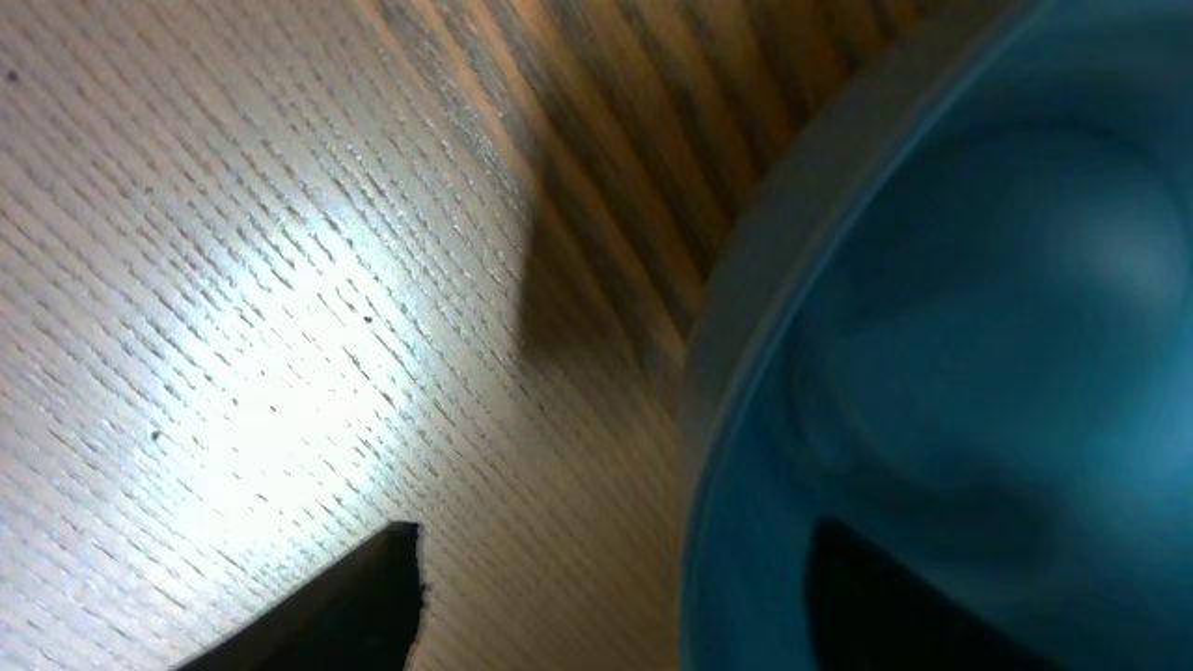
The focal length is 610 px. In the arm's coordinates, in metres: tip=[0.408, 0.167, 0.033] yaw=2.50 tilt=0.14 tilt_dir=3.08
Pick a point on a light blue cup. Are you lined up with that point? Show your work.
Light blue cup: pixel (938, 388)
Going straight down, the gripper lands at: (575, 416)
Error right in the picture ≈ 0.083 m
Error up in the picture ≈ 0.004 m
Picture right, in the arm's axes = (cos(yaw), sin(yaw)) = (cos(2.50), sin(2.50)) = (-0.801, 0.598)
Picture up, in the arm's axes = (-sin(yaw), cos(yaw)) = (-0.598, -0.801)
Move = error right × picture right + error up × picture up = 0.083 × (-0.801, 0.598) + 0.004 × (-0.598, -0.801) = (-0.069, 0.046) m
New position = tip + move = (0.408, 0.167) + (-0.069, 0.046) = (0.339, 0.213) m
Distance to move = √((-0.069)² + 0.046²) = 0.083 m
Lined up (within 0.02 m)? 0.083 ≥ 0.02, so no
